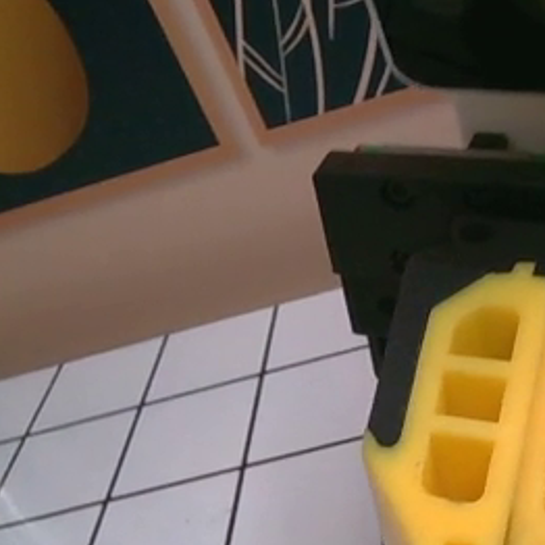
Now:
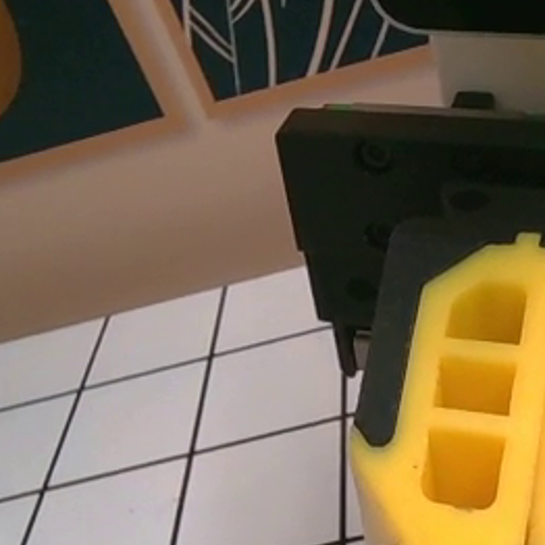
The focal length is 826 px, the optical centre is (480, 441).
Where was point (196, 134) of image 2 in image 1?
[249, 160]
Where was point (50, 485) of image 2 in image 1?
[113, 496]
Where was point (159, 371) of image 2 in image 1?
[214, 387]
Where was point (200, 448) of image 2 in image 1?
[252, 461]
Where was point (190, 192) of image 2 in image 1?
[243, 216]
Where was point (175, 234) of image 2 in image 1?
[230, 255]
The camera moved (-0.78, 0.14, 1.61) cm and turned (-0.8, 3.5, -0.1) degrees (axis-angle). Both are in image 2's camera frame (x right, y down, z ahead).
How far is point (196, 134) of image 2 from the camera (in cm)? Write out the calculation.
In image 1: (249, 160)
Lens distortion: small
Without the rotation = (249, 160) rotated by (0.8, -3.5, 0.1) degrees = (193, 141)
Disparity in y = 141 - 134 = 7 px, too small to triangulate
Depth by eye: about 64.9 cm
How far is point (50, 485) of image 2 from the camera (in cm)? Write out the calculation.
In image 1: (113, 496)
Lens distortion: small
Without the rotation = (113, 496) rotated by (0.8, -3.5, 0.1) degrees = (51, 485)
Disparity in x = 51 - 50 = 1 px, too small to triangulate
Depth by eye: about 52.1 cm
